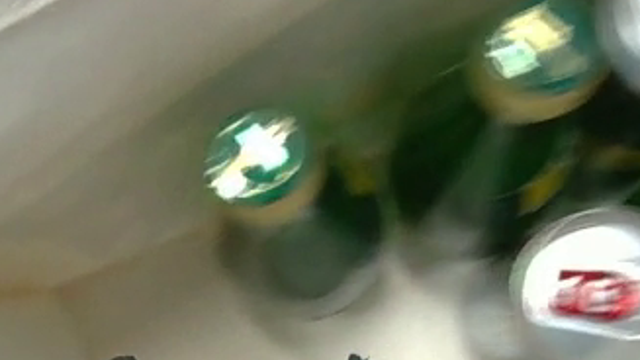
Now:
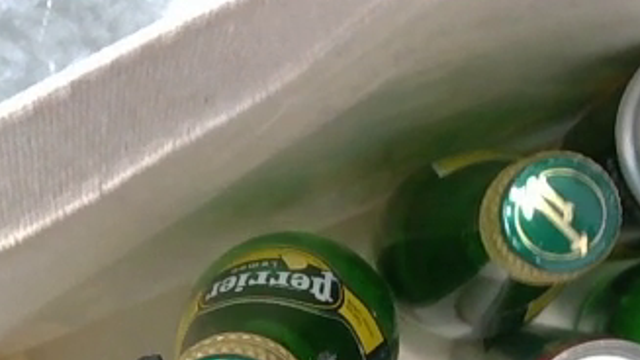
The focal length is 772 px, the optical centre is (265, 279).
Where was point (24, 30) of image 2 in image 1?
out of view
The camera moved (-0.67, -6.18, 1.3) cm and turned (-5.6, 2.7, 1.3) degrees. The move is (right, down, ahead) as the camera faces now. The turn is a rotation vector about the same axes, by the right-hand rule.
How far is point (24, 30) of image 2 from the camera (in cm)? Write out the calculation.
Same point in image 1: out of view, so can't triangulate
Depth by eye ≈ 36.9 cm
